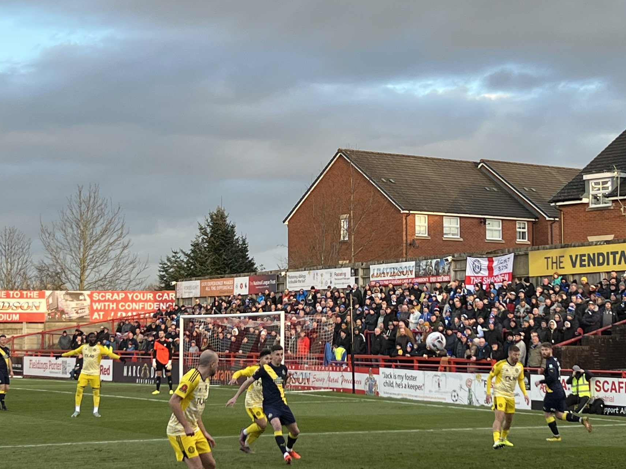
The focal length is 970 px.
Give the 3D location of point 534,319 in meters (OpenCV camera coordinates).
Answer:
(6.62, 2.54, 28.77)

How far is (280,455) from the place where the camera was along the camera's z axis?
52.3ft

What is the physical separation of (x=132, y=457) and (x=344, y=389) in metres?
18.6

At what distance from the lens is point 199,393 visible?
10877 mm

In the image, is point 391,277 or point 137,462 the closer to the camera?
point 137,462

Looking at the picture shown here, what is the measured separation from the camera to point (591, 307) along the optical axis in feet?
92.4

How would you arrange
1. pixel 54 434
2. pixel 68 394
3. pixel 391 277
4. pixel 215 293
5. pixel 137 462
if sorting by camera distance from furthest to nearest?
pixel 215 293
pixel 391 277
pixel 68 394
pixel 54 434
pixel 137 462

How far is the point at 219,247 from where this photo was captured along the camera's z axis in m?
70.1

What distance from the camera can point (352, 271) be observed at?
43.9 meters

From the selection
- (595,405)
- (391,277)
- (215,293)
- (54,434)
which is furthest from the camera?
(215,293)

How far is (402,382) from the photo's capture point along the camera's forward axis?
30937mm

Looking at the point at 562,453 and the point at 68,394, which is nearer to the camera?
the point at 562,453

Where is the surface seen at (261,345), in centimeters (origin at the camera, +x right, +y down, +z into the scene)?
(-199, 427, 3715)

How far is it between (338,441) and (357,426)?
3.13 m

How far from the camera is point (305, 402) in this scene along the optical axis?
94.8ft

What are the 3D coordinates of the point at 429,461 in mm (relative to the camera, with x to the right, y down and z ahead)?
(1826, 3572, 15088)

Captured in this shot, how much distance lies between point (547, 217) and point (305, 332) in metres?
26.3

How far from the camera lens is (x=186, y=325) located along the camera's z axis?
139 ft

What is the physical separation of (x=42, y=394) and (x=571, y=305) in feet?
58.3

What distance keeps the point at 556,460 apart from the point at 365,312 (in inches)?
797

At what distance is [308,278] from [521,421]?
23643 millimetres

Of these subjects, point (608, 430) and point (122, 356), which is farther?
point (122, 356)

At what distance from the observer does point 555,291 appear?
30.5m
